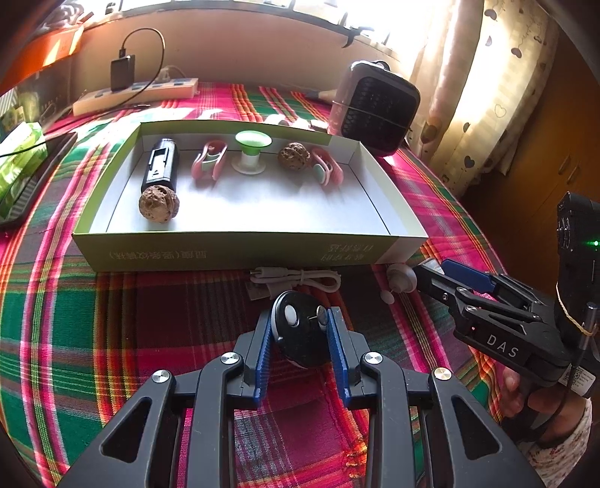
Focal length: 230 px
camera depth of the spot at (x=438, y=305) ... 7 inches
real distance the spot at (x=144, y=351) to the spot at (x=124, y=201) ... 5 inches
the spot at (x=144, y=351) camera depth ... 4 inches
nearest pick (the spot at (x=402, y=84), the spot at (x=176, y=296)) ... The spot at (x=176, y=296)
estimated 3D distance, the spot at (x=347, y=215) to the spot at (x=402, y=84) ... 8 inches
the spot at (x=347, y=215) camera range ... 8 inches
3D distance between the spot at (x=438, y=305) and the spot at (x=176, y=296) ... 8 inches
